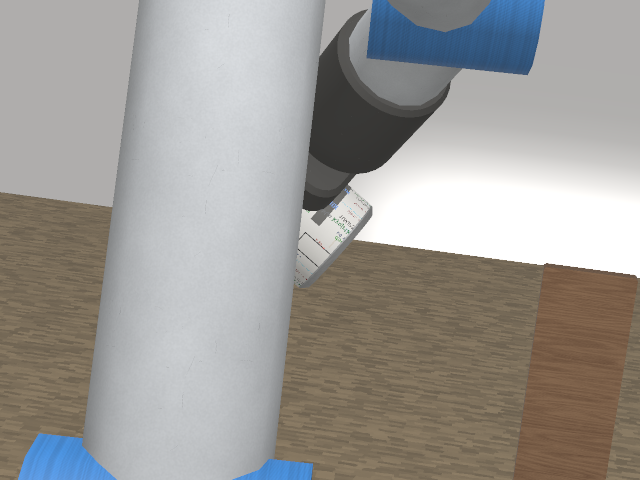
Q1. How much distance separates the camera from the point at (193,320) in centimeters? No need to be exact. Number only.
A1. 43

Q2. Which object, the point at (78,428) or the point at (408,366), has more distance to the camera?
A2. point at (408,366)

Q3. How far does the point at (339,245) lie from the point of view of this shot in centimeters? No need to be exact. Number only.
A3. 93

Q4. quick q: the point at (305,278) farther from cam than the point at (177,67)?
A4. Yep

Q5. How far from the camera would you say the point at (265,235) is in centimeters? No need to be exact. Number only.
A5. 44

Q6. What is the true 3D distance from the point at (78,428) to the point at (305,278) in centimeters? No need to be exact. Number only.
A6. 231

